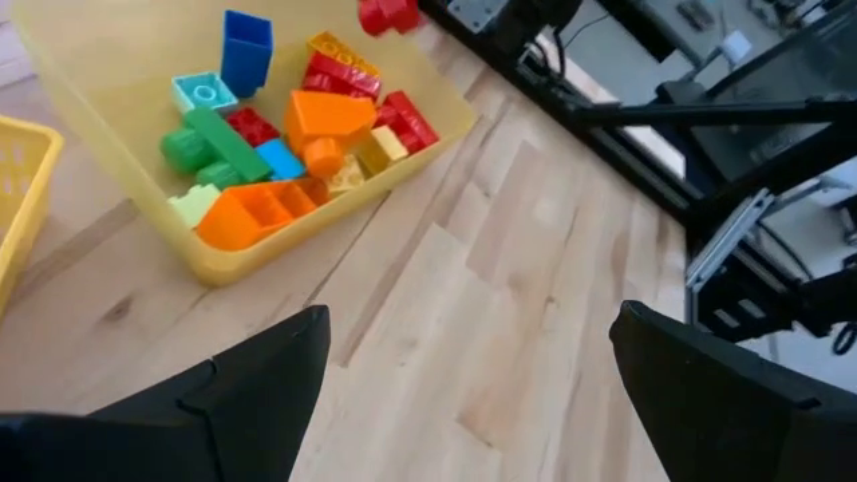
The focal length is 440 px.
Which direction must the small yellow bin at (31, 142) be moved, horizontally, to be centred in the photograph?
right
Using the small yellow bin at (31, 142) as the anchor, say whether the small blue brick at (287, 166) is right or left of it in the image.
right
